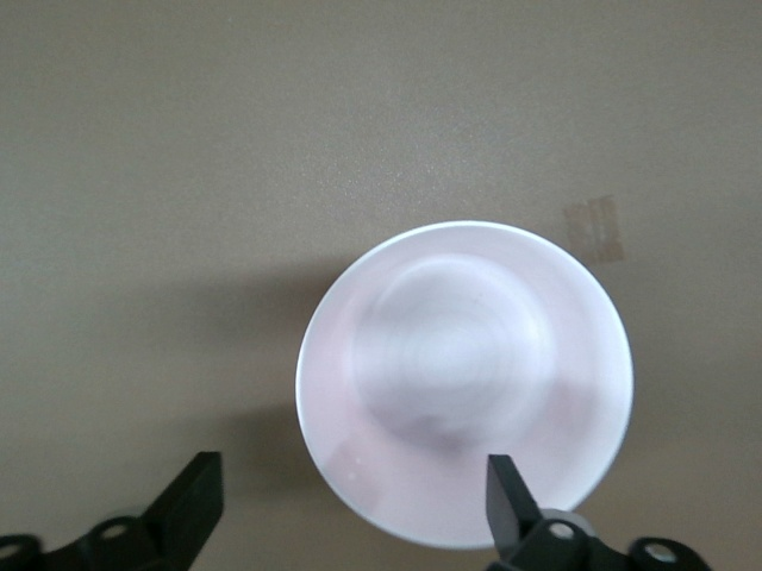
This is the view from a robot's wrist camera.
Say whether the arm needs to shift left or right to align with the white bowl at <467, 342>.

Looks like right.

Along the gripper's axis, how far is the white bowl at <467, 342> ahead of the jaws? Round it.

4 cm ahead.

